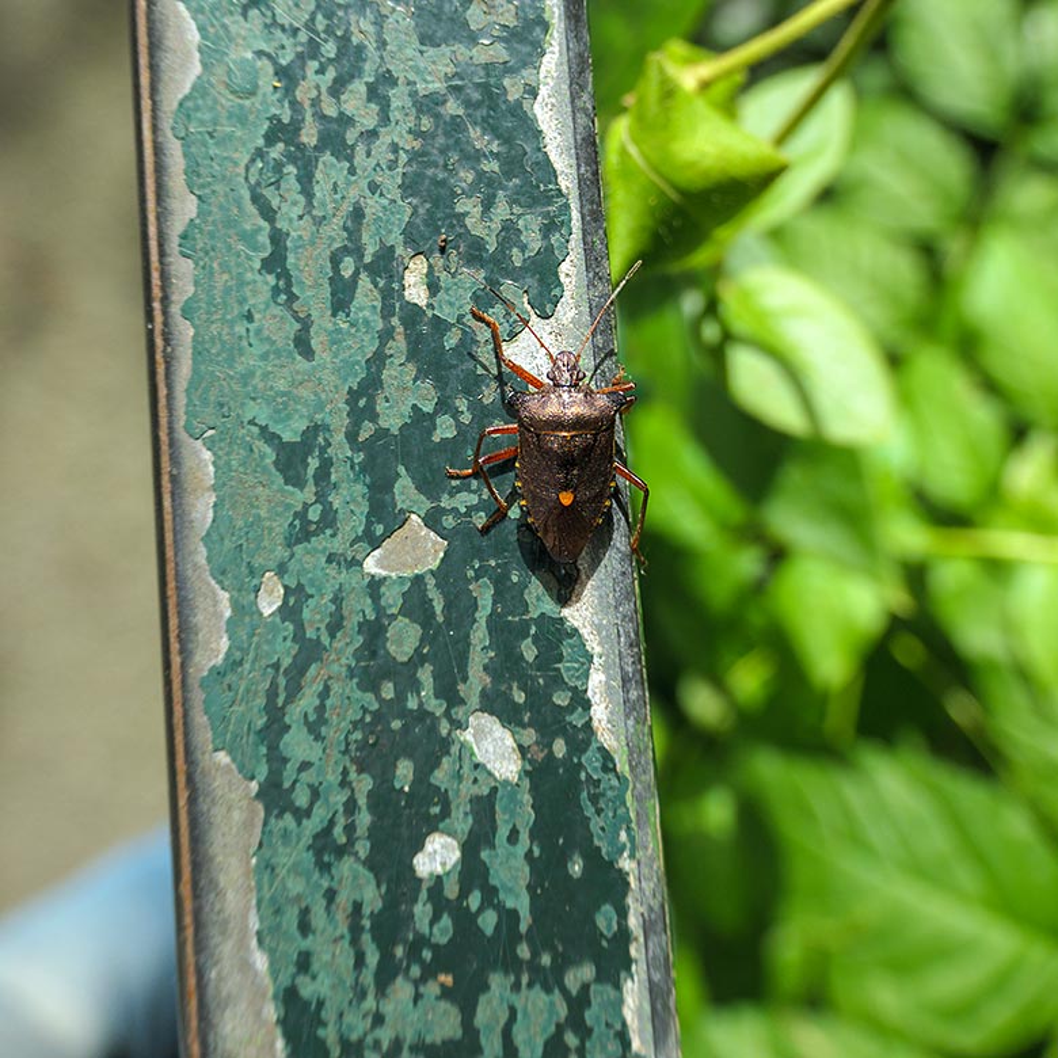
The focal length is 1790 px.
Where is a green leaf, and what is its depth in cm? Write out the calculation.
Position in the image: (677, 164)
Opposite edges: (653, 262), (704, 53)
Apparent size = sqrt((704 - 653)^2 + (262 - 53)^2) = 215 px
Physical size ≈ 1.4 cm
Depth = focal length * physical size / apparent size = 1790 * 1.4 / 215 = 11.7 cm
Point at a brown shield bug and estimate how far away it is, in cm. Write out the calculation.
Position in the image: (558, 444)
Opposite edges: (498, 292), (571, 560)
Apparent size = sqrt((571 - 498)^2 + (560 - 292)^2) = 278 px
Physical size ≈ 1.9 cm
Depth = focal length * physical size / apparent size = 1790 * 1.9 / 278 = 12.2 cm
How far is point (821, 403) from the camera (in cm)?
13.0
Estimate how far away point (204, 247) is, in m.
0.106
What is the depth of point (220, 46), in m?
0.109
